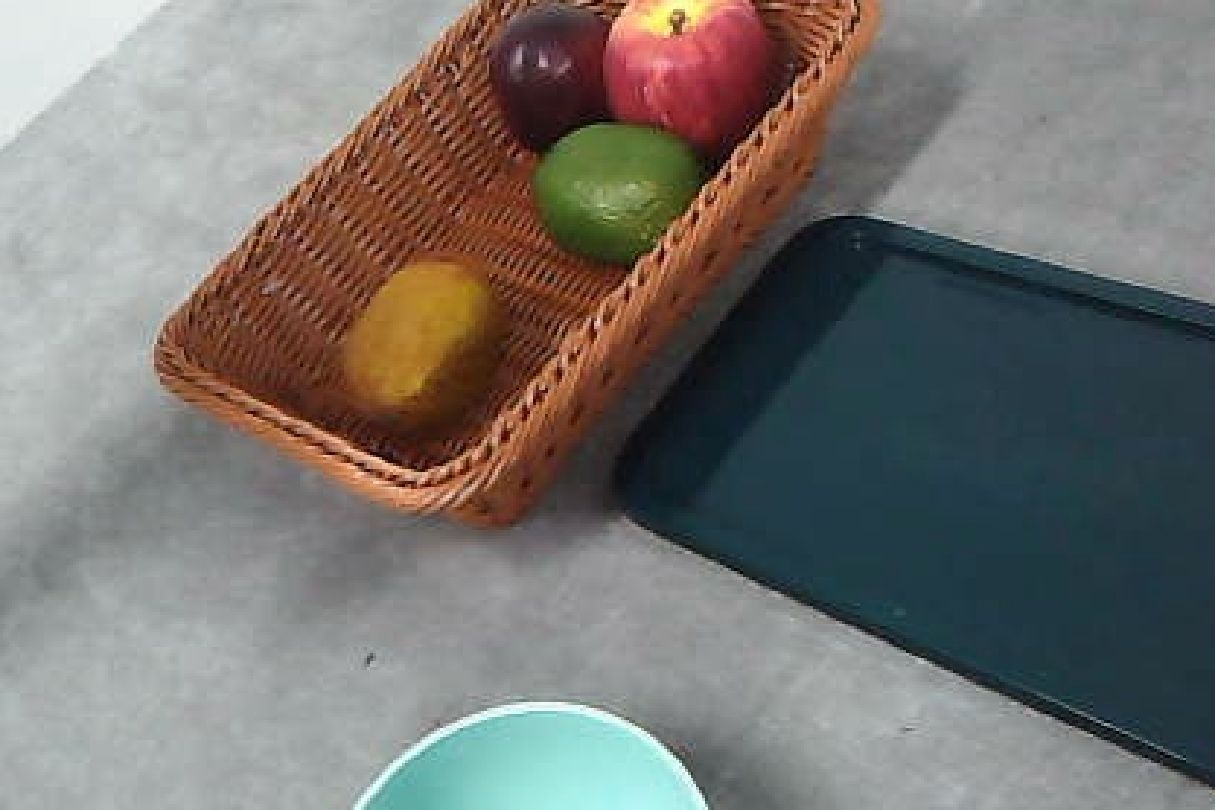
If the image were flipped horizontally, which would be further left, the red apple or the golden fruit?

the red apple

Should the operator aim the camera further right or left to frame the wicker basket at <310, 237> in the middle?

left

Scanning this image right to left, as in Arabic, would you reach the plate at <1035, 479> after or before the centre?

before

Shove the golden fruit away from the green fruit at <619, 187>: does it go left or right in this picture?

left

